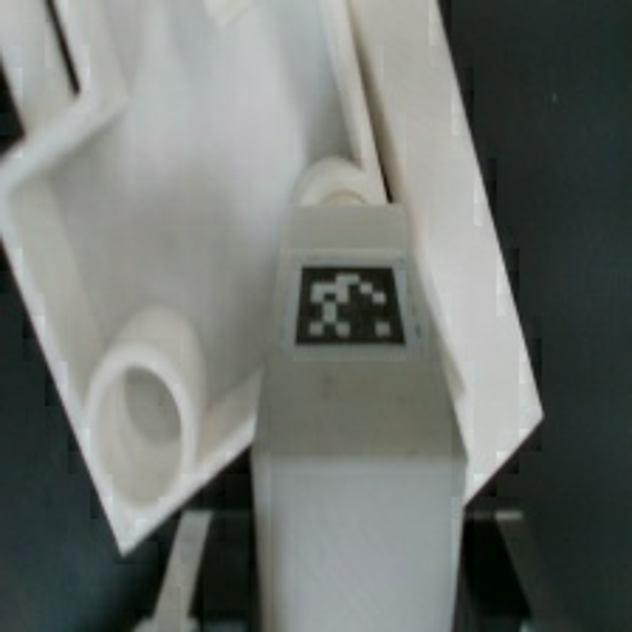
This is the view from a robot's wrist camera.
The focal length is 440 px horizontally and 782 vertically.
Report the depth value at the point at x=105, y=540. Report lengths in centimeters.
16.8 cm
For this image, is the camera closer to the point at x=359, y=139 or not, when compared with the point at x=610, y=52? True or false?
true
Find the depth of the point at x=100, y=136. Report lengths in centimeters.
14.5 cm
Distance between the point at x=311, y=167 and the point at x=105, y=540 please
Report lengths in centimeters.
11.0 cm
distance from the point at x=187, y=142 to the point at x=574, y=179 (centimeters)?
13.9 cm
